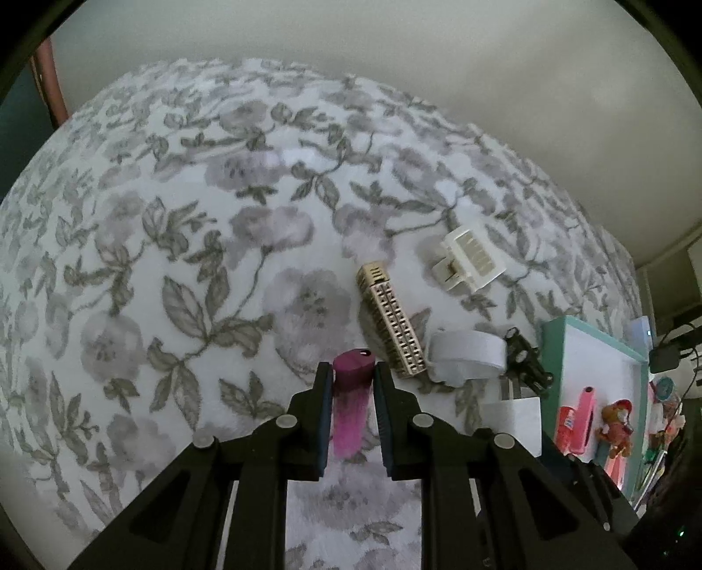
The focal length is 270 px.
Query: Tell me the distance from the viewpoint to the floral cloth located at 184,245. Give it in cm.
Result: About 17.9 centimeters from the camera.
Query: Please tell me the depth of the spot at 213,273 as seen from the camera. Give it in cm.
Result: Around 17.7 centimeters.
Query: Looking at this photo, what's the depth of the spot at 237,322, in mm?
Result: About 169 millimeters from the camera.
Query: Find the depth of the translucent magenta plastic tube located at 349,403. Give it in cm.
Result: 11.9 centimeters from the camera.
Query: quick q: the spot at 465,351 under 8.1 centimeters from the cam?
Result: No.
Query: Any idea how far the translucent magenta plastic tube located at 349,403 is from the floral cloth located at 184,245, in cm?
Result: About 16.8 centimeters apart.
